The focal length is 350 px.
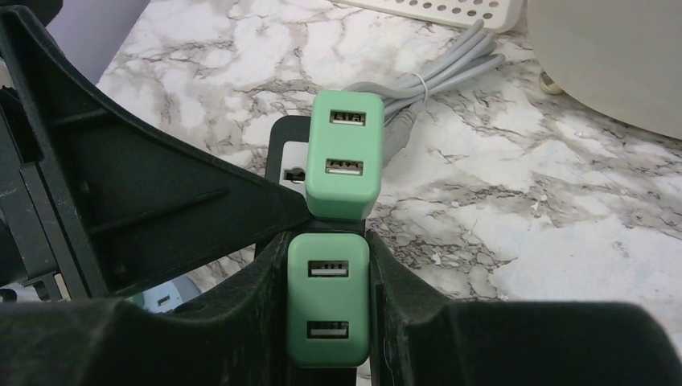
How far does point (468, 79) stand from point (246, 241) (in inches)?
9.85

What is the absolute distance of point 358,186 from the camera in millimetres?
115

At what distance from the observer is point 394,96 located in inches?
11.25

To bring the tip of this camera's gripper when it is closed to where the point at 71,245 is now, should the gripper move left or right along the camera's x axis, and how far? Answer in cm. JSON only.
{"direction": "left", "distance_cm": 8.1}

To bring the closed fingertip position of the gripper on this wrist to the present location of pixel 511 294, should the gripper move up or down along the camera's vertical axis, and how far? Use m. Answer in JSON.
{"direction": "down", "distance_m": 0.054}

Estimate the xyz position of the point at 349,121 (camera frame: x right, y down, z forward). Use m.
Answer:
(0.002, -0.026, 0.121)

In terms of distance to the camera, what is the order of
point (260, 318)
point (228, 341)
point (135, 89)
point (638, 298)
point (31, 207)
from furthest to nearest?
point (135, 89) > point (638, 298) > point (31, 207) > point (260, 318) > point (228, 341)

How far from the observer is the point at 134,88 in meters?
0.418

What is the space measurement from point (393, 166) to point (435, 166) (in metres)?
0.036

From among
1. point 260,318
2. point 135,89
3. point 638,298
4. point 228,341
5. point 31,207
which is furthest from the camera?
point 135,89

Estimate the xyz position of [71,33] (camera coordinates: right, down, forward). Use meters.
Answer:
(-0.340, -0.202, 0.431)

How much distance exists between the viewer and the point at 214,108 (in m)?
0.378

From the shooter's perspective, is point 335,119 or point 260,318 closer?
point 260,318

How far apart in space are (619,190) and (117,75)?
0.542 metres

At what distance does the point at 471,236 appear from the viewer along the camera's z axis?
0.274 meters

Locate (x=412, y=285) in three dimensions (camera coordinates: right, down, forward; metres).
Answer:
(0.017, 0.023, 0.086)

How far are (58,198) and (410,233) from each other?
0.759ft

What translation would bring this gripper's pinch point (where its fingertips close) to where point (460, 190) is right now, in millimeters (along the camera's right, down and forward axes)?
(102, -23, 138)

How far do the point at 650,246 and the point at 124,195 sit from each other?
31.9 cm

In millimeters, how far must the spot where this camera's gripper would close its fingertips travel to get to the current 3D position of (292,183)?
33

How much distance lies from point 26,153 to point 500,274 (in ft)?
0.914

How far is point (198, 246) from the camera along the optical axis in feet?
0.434

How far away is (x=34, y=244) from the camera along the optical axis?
117 millimetres

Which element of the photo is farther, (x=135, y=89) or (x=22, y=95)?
(x=135, y=89)

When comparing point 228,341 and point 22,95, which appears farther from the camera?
point 22,95

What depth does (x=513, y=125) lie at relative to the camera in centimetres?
29.2

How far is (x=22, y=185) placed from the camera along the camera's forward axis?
11.7 cm
